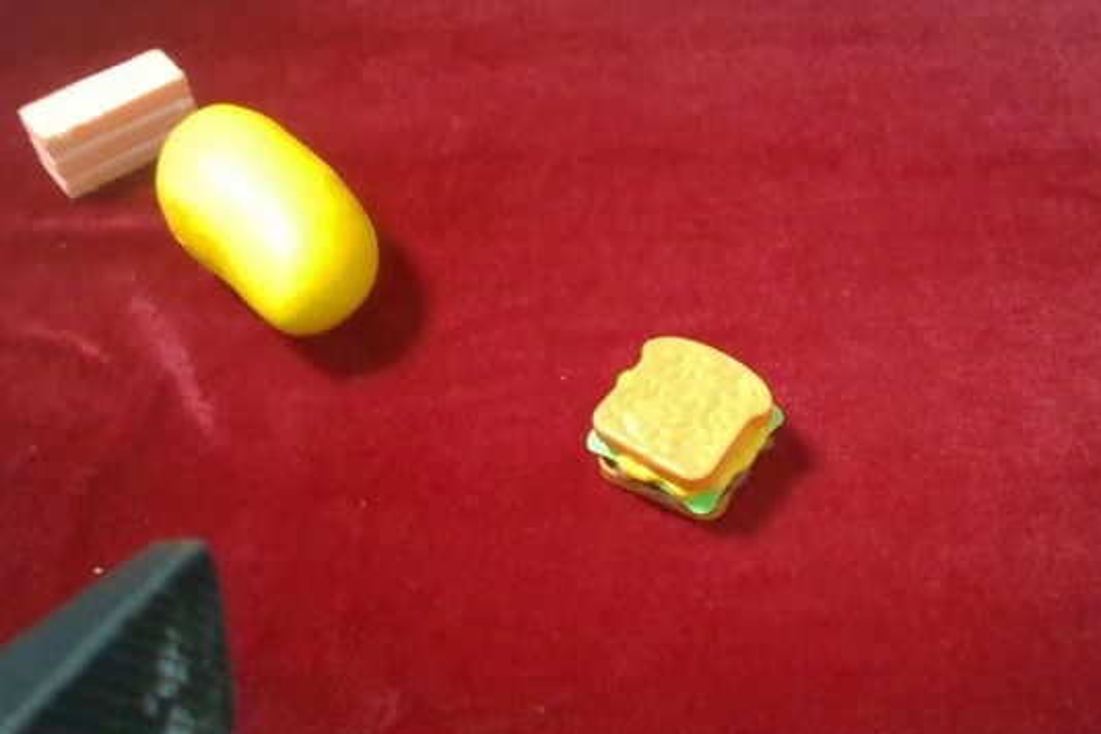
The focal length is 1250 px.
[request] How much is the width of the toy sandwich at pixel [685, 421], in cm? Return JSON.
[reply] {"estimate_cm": 5.4}
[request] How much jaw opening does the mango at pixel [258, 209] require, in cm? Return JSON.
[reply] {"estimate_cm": 5.8}
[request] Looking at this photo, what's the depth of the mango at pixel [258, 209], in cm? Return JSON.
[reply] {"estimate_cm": 46.3}
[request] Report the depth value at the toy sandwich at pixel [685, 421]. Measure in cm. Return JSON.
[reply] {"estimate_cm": 42.6}
